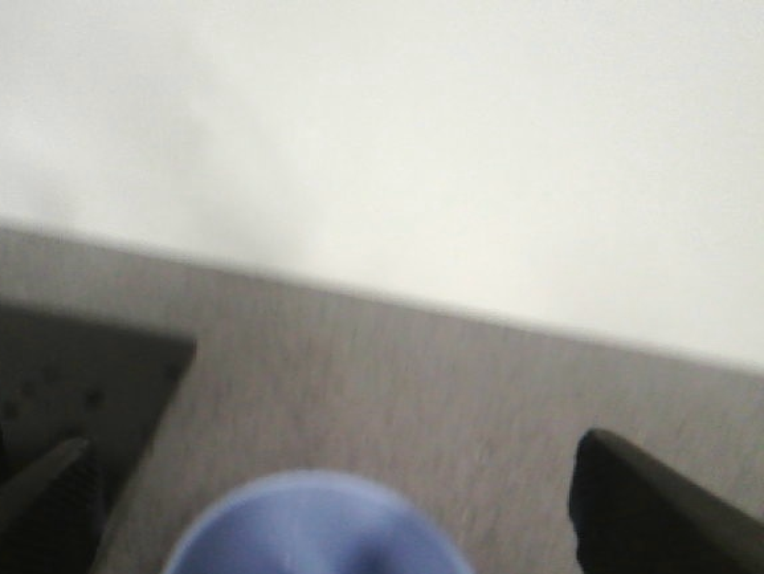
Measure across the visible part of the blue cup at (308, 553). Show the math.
True size ≈ 7.8 cm
Endpoints: (172, 553), (458, 553)
Size in the image = 458 - 172 = 286 px
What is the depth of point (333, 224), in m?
0.483
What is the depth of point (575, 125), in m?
0.435
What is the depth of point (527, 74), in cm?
41.9
